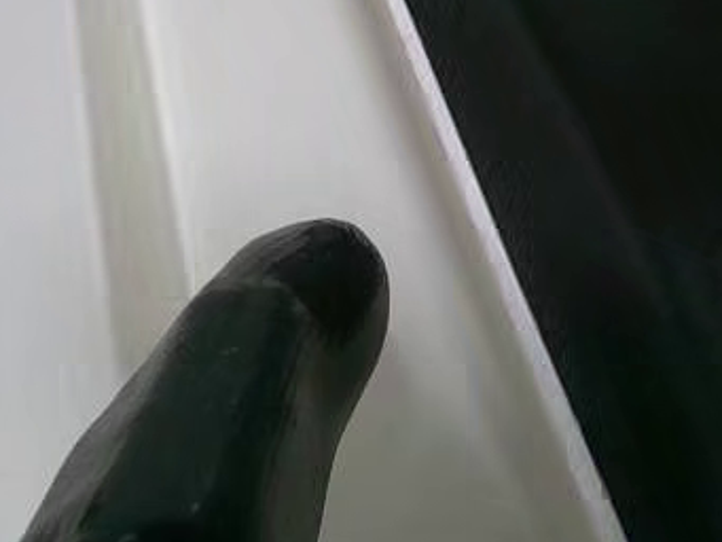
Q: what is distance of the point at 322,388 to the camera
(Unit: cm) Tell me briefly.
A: The point at 322,388 lies at roughly 7.9 cm from the camera.
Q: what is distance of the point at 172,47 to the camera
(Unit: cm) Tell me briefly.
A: The point at 172,47 lies at roughly 19.6 cm from the camera.
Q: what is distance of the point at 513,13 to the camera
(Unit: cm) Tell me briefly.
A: The point at 513,13 lies at roughly 19.2 cm from the camera.
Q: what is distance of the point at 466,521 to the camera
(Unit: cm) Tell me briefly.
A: The point at 466,521 lies at roughly 12.2 cm from the camera.
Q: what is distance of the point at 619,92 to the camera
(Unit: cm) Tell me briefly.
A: The point at 619,92 lies at roughly 17.4 cm from the camera.
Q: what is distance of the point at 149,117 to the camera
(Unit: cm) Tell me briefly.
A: The point at 149,117 lies at roughly 18.8 cm from the camera.
